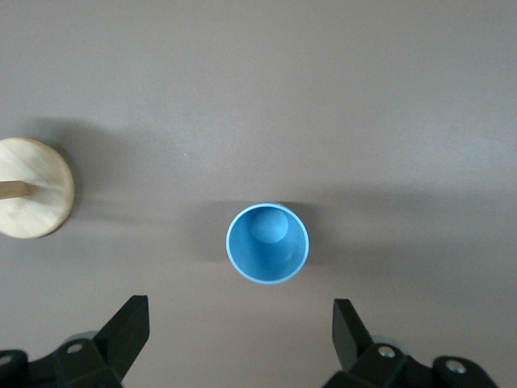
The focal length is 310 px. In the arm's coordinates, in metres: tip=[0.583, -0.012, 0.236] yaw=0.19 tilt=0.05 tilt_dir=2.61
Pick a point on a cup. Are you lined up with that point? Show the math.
Cup: at (266, 238)
Where the gripper would land: (260, 235)
Error right in the image: about 0.007 m
Error up in the image: about -0.003 m
Image right, in the arm's axes = (cos(yaw), sin(yaw)) = (cos(0.19), sin(0.19)) = (0.982, 0.189)
Image up, in the arm's axes = (-sin(yaw), cos(yaw)) = (-0.189, 0.982)
Move = error right * image right + error up * image up = 0.007 * (0.982, 0.189) + (-0.003) * (-0.189, 0.982) = (0.007, -0.002) m
New position = tip + move = (0.583, -0.012) + (0.007, -0.002) = (0.590, -0.014) m
Distance to move = sqrt(0.007^2 + (-0.002)^2) = 0.007 m
Lined up (within 0.02 m)? 0.007 < 0.02, so yes
